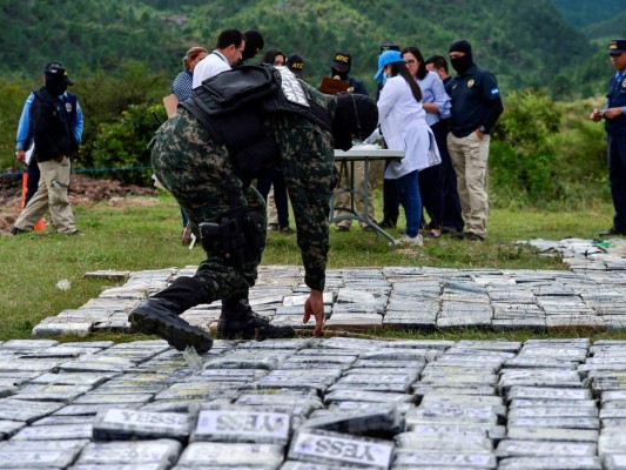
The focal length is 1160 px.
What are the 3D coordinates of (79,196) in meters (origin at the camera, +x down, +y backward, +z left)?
(-0.58, -17.77, 3.56)

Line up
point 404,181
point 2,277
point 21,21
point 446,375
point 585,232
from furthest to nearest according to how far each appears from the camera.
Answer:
point 21,21 → point 585,232 → point 404,181 → point 2,277 → point 446,375

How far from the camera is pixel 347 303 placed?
7713mm

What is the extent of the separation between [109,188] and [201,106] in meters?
13.0

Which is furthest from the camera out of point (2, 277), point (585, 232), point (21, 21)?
point (21, 21)

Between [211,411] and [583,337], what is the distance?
323 cm

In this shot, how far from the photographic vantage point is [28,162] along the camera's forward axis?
1310cm

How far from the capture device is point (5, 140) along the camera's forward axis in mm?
21797

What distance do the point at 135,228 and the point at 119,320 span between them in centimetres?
618

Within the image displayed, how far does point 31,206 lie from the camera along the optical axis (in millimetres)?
12924

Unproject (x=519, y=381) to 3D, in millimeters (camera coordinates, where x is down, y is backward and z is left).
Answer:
(647, -5139, -915)

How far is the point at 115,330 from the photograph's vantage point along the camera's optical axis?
7.07m

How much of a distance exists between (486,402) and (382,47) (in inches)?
327

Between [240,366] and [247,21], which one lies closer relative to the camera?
[240,366]

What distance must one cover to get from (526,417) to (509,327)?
2506 millimetres

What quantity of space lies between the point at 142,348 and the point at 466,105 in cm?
634

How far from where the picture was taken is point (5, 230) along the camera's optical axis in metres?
13.8

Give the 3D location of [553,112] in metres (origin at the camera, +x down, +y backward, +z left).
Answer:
(-2.52, -23.79, -4.93)

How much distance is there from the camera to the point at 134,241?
1179 centimetres

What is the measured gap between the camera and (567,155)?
906 inches

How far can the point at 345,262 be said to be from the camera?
1006 centimetres

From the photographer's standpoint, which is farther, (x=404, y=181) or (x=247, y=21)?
(x=247, y=21)

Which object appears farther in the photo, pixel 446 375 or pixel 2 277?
pixel 2 277
